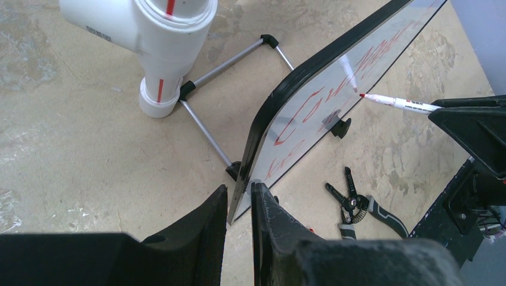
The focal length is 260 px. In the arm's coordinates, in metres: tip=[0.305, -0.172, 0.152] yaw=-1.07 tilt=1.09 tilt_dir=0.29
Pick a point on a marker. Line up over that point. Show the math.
Marker: pixel (406, 104)
Going straight down, the gripper lands at: (243, 187)
Gap right in the image ≈ 0.171 m
Gap up in the image ≈ 0.083 m
Image right, in the arm's axes = (cos(yaw), sin(yaw)) = (cos(-1.07), sin(-1.07)) = (0.480, -0.877)
Image up, in the arm's axes = (-sin(yaw), cos(yaw)) = (0.877, 0.480)
Move = gap right * image right + gap up * image up = 0.171 * (0.480, -0.877) + 0.083 * (0.877, 0.480) = (0.155, -0.110) m
Goal = tip + move = (0.305, -0.172) + (0.155, -0.110) = (0.460, -0.282) m
Distance to move = sqrt(0.155^2 + (-0.110)^2) = 0.190 m
Lined up before the move (within 0.02 m)? 0.190 >= 0.02, so no
